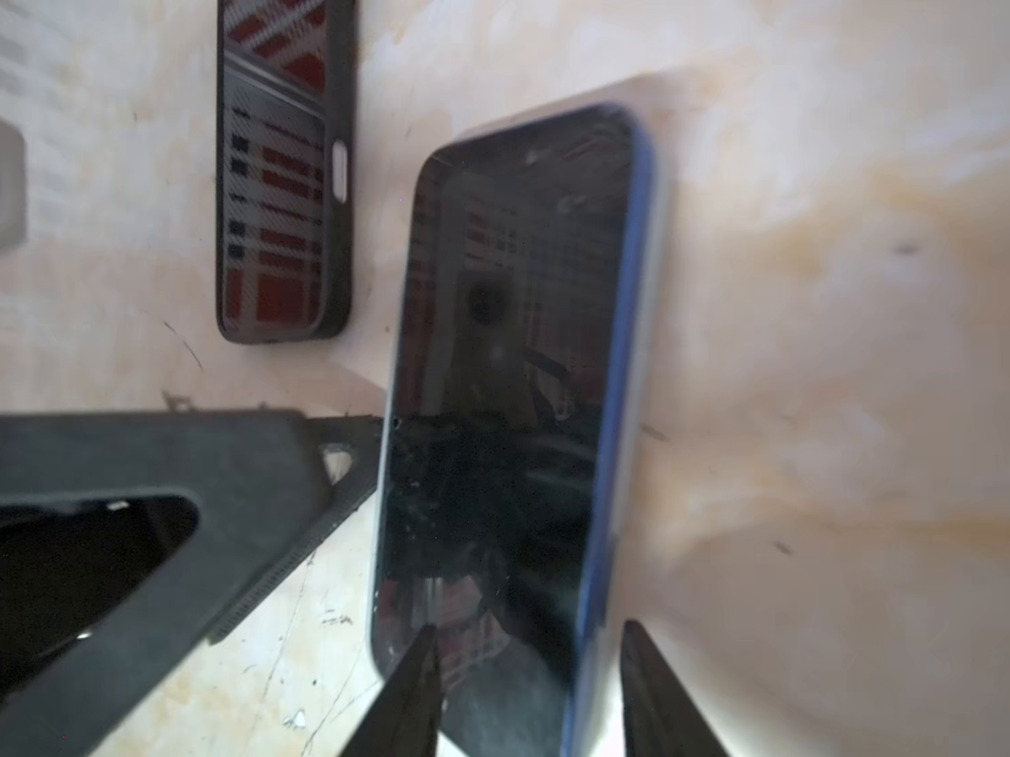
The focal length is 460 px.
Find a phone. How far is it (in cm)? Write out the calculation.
Pixel: (522, 328)
Opposite edges: (468, 754), (550, 117)
Size in the image = sqrt((550 - 468)**2 + (754 - 117)**2) = 642 px
Real size ~ 14.7 cm
Depth = focal length * real size / size in the image = 460 * 14.7 / 642 = 10.5 cm
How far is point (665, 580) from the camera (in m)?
0.106
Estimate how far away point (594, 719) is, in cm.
10.4
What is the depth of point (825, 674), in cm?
9.0
